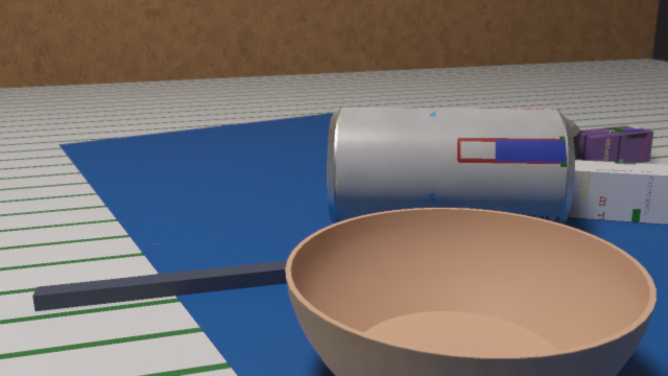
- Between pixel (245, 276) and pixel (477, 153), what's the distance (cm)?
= 12.7
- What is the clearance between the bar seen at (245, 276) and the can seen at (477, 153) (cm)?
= 2.7
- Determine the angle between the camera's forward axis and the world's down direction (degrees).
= 73
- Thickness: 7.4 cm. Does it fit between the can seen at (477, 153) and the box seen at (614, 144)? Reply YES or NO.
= YES
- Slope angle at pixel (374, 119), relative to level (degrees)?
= 24
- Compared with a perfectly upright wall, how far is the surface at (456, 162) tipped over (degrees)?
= 22
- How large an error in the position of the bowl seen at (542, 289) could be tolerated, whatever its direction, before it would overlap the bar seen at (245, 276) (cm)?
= 4.2
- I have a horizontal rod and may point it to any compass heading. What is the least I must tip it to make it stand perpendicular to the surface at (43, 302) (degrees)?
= 0
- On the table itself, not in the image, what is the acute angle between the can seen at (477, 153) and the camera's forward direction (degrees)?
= 84
